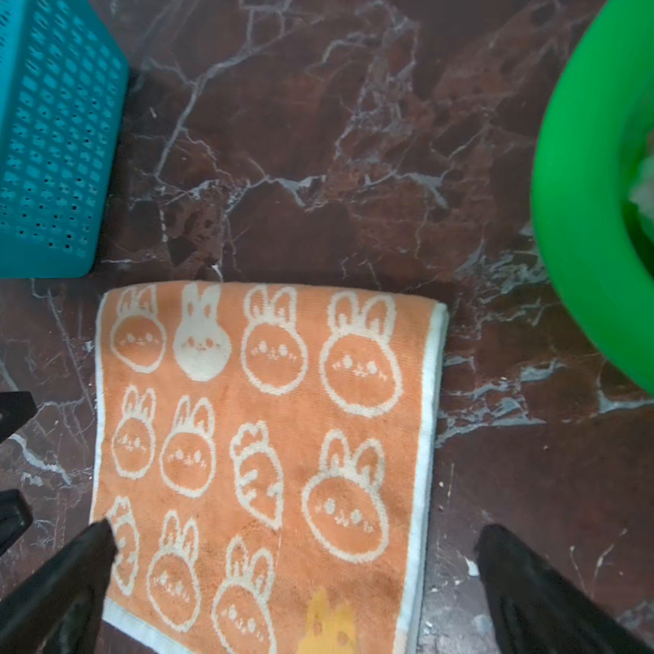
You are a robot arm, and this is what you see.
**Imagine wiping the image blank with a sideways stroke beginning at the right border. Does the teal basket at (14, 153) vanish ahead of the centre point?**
no

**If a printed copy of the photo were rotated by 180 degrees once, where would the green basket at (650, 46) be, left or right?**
left

